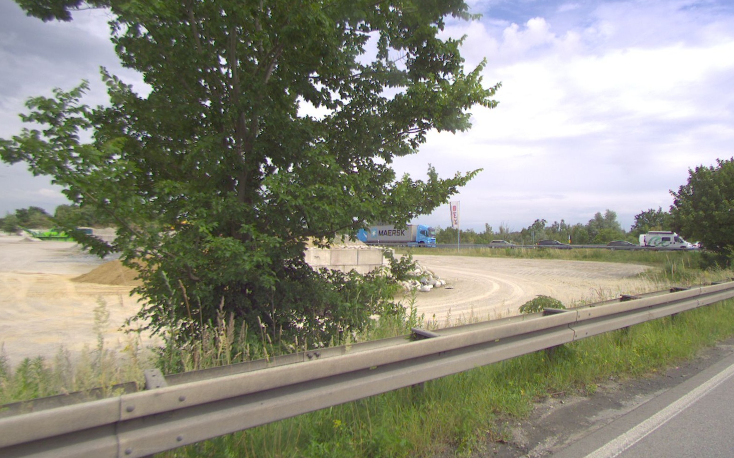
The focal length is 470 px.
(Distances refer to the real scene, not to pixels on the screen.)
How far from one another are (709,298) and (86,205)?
28.0 ft

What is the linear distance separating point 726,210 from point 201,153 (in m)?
36.9

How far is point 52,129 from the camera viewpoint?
3802mm

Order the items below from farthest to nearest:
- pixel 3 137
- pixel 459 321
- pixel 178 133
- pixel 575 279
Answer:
1. pixel 575 279
2. pixel 459 321
3. pixel 178 133
4. pixel 3 137

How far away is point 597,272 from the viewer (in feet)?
123

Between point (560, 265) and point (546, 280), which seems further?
point (560, 265)

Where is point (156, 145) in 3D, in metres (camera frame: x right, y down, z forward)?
(-2.74, -1.05, 6.28)

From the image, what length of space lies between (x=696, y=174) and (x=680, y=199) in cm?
208

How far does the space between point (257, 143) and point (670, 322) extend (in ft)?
22.4

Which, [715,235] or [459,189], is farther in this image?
[715,235]

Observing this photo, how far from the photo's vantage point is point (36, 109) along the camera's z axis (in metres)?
3.79

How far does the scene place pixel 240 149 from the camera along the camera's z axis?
5508mm

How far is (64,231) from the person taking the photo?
4435 mm

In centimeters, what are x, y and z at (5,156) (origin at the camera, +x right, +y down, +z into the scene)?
(-251, -49, 340)

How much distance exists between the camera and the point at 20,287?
26.6 metres

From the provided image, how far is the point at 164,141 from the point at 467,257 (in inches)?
2083

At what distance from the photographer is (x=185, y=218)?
4.57m

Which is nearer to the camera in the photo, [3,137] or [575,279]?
[3,137]

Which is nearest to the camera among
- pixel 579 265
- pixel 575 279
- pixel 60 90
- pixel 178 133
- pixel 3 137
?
pixel 3 137

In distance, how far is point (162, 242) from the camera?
14.2 feet

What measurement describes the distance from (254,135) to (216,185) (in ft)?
2.36

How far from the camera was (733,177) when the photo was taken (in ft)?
105

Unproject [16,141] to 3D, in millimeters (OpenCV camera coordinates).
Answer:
(-2465, -594, 3441)
